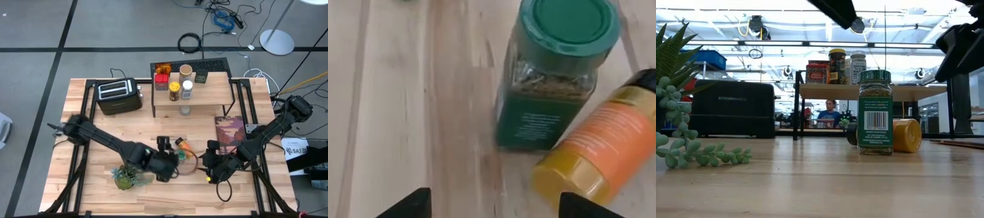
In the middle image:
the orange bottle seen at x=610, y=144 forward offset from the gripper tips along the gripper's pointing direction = 7.1 cm
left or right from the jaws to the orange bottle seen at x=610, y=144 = Right
